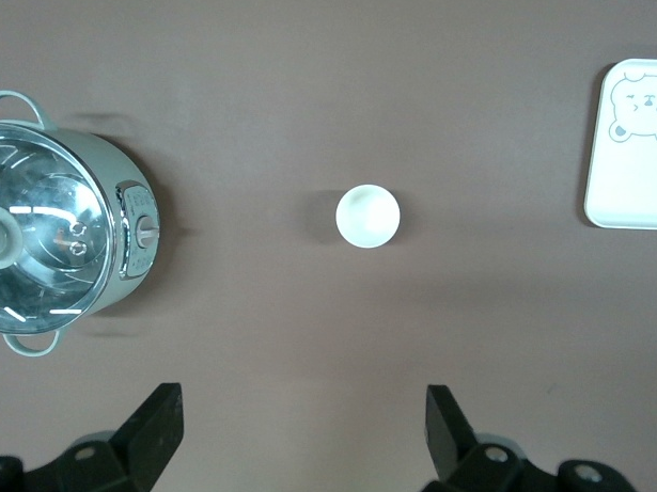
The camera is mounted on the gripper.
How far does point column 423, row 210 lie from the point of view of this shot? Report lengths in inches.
23.0 inches.
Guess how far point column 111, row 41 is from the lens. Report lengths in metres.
0.558 metres.
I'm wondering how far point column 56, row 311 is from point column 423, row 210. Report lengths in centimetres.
48.9 centimetres.
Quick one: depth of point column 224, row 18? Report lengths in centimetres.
55.0 centimetres.
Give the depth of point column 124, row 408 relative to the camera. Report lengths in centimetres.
64.4 centimetres.
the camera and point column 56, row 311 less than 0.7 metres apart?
Yes.
